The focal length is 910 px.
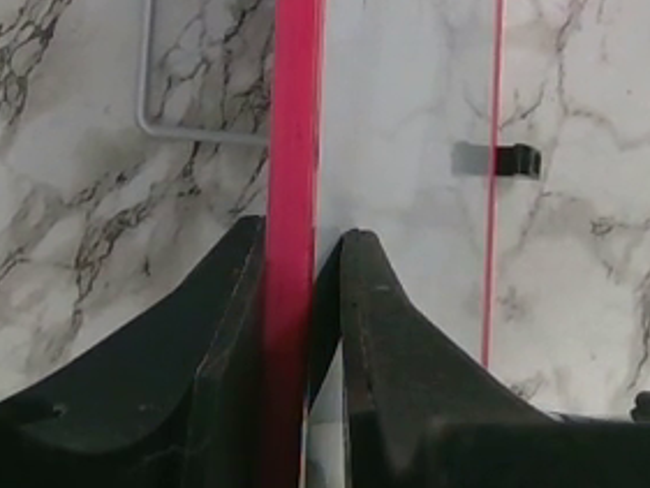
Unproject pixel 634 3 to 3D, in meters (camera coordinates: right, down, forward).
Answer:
(0.152, -0.118, 0.432)

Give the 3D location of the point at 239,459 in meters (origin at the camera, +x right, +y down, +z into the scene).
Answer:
(-0.010, 0.024, 0.107)

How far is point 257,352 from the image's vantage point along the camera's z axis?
0.399 ft

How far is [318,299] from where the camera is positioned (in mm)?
126

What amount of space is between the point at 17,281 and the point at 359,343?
272 millimetres

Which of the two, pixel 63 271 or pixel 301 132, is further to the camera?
pixel 63 271

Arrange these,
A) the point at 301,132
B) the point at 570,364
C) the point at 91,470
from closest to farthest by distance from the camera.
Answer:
the point at 91,470 → the point at 301,132 → the point at 570,364

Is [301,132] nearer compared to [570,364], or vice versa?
[301,132]

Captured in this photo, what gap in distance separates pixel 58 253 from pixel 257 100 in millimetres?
98

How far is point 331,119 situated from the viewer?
13.1 centimetres

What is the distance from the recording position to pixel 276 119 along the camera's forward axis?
12.2cm

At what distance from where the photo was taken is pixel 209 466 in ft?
0.275

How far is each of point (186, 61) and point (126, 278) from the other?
8.8 cm

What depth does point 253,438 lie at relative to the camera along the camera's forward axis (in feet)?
0.399

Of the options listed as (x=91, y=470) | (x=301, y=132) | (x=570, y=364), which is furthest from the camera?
(x=570, y=364)

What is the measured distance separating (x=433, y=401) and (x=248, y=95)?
297mm

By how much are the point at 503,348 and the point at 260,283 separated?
31.4 centimetres

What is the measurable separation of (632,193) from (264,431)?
14.17 inches

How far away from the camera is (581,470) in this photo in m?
0.033

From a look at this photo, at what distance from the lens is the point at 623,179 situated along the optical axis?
43.8cm

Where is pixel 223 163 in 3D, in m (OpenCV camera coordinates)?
(-0.041, -0.033, 0.365)

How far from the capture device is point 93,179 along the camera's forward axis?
0.347 metres
